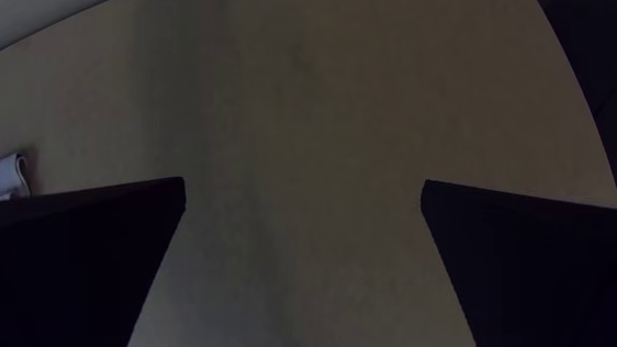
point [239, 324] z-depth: 29.2 centimetres
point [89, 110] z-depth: 34.2 centimetres
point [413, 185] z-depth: 29.7 centimetres
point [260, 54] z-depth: 33.2 centimetres
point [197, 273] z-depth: 30.3 centimetres
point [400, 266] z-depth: 28.8 centimetres
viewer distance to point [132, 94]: 34.0 centimetres
